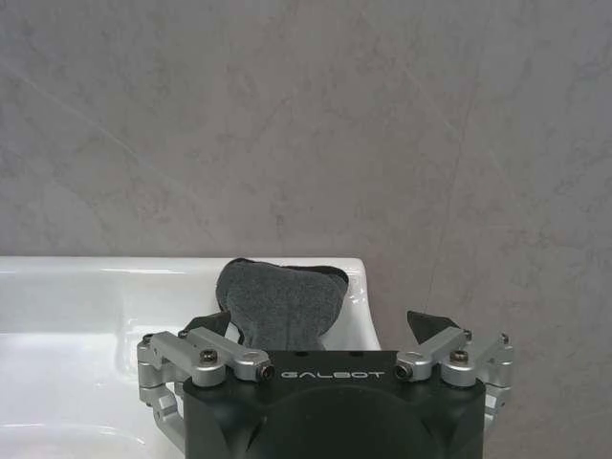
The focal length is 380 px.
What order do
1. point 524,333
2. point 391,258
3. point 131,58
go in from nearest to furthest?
point 131,58
point 391,258
point 524,333

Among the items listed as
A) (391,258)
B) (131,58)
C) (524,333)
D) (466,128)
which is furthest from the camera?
(524,333)

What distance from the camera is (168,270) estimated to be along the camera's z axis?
32.8 centimetres

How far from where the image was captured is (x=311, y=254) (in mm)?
349

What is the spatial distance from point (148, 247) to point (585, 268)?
1.421 ft

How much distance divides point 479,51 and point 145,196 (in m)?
0.289

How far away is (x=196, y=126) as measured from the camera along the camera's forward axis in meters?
0.290

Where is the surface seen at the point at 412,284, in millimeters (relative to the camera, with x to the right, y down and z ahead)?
(116, 54, 375)

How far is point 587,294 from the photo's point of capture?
39.0 cm

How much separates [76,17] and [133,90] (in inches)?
2.18

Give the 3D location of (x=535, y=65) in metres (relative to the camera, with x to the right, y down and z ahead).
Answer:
(0.185, -0.130, 0.285)

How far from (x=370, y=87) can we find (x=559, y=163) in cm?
18.7

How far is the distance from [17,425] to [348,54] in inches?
14.19

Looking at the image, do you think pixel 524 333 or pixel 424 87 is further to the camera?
pixel 524 333

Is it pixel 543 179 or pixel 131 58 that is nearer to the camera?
pixel 131 58

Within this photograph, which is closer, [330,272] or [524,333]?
[330,272]

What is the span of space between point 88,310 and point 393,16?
1.131 feet

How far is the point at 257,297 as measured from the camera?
0.271m

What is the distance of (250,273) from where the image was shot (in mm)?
293

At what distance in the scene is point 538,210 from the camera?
0.344m

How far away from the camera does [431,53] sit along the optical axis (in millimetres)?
277

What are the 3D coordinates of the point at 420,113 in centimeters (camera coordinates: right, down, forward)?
(9.8, -9.5, 29.7)

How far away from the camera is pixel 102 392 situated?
28.9cm
